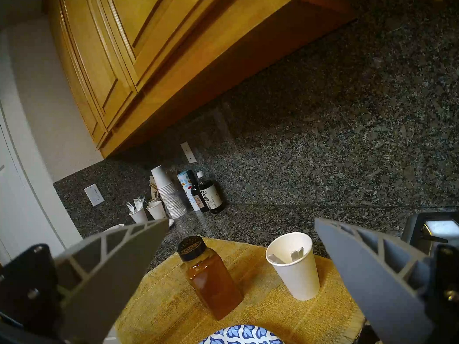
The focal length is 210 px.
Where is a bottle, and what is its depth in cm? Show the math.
Pixel: (203, 268)
Endpoints: (191, 286), (224, 265)
Apparent span = √((224 - 191)² + (286 - 265)²) = 39 px
True span ≈ 7.4 cm
Distance from the camera = focal length · true span / apparent span = 210 · 7.4 / 39 = 39.8 cm
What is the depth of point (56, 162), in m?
1.04
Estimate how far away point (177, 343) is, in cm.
37.9
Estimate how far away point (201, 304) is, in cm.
46.9
